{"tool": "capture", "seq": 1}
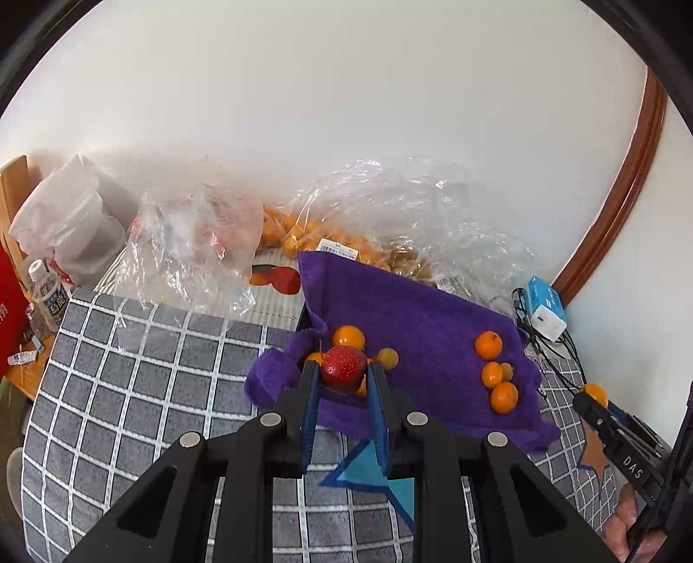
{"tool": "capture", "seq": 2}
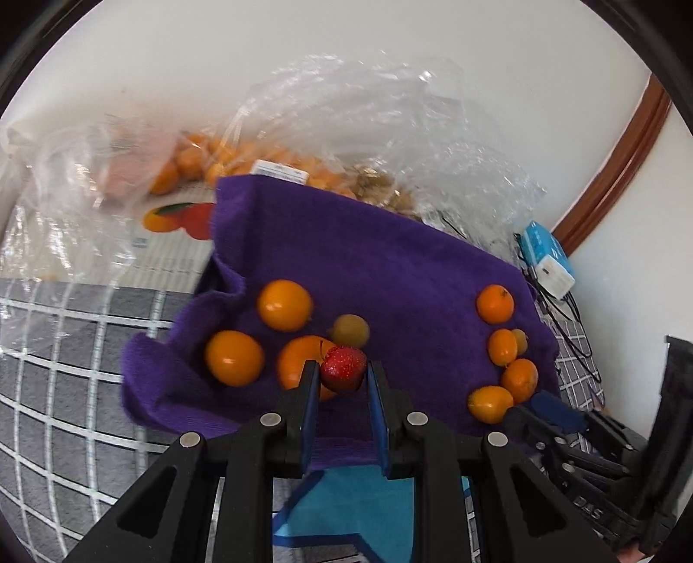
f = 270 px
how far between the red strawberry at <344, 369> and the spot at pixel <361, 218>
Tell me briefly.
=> Approximately 16.6 cm.
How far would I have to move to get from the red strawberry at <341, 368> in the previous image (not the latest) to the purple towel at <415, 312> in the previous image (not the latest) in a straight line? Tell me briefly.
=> Approximately 27.4 cm.
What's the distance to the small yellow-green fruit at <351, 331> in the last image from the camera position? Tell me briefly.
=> Looks like 17.2 cm.
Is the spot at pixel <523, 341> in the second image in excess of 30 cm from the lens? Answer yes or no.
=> no
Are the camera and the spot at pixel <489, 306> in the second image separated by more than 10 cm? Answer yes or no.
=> yes
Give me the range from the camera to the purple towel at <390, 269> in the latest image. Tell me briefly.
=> Estimated at 24.6 cm.
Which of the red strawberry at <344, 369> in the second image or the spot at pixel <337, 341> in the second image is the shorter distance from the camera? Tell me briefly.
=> Going with the red strawberry at <344, 369> in the second image.
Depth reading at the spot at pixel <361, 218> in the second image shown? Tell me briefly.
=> The camera is 23.8 cm from the spot at pixel <361, 218> in the second image shown.
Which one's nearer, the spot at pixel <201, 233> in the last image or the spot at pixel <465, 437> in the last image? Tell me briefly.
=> Looks like the spot at pixel <465, 437> in the last image.
